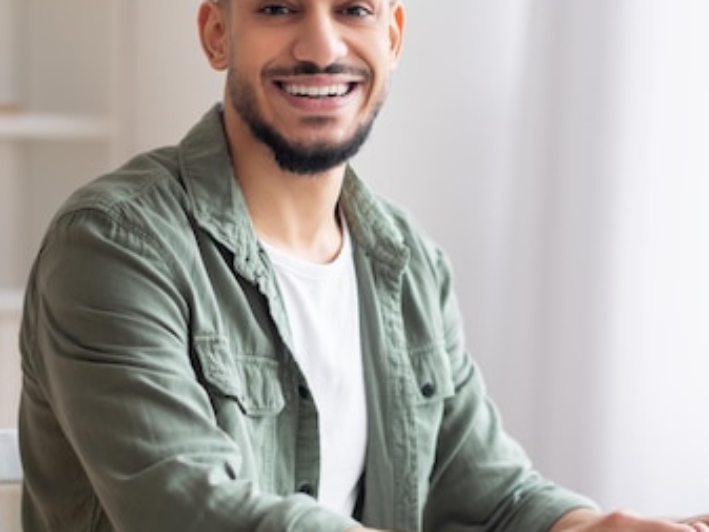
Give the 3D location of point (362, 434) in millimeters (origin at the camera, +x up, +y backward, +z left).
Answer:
(-188, -2160, -10)

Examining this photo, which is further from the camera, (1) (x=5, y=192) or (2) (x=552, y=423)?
(1) (x=5, y=192)

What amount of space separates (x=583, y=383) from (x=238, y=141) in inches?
56.0

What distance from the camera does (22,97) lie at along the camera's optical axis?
4152 millimetres

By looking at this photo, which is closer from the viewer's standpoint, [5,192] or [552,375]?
[552,375]

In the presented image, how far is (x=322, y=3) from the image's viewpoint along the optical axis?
212cm

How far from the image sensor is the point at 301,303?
2145mm

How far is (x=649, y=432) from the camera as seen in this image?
3.33 metres

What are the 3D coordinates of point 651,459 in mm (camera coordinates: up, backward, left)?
(-336, -3326, -514)

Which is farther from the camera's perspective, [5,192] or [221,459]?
[5,192]

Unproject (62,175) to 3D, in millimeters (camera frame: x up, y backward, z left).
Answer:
(192, -4107, 619)

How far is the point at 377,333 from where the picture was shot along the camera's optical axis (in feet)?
7.19

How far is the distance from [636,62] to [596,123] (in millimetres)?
140

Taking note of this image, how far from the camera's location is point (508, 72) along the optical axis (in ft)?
12.2

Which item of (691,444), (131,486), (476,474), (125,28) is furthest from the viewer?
(125,28)

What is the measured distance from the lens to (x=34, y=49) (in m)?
4.15

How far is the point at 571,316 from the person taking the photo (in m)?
3.46

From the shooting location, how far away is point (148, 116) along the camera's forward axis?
397cm

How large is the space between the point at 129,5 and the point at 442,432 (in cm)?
201

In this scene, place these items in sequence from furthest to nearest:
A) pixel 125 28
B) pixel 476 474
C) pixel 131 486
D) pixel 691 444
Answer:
1. pixel 125 28
2. pixel 691 444
3. pixel 476 474
4. pixel 131 486

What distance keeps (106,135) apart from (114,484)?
2259 mm

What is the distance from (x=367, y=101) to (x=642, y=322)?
4.20 ft

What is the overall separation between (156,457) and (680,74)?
1736 millimetres
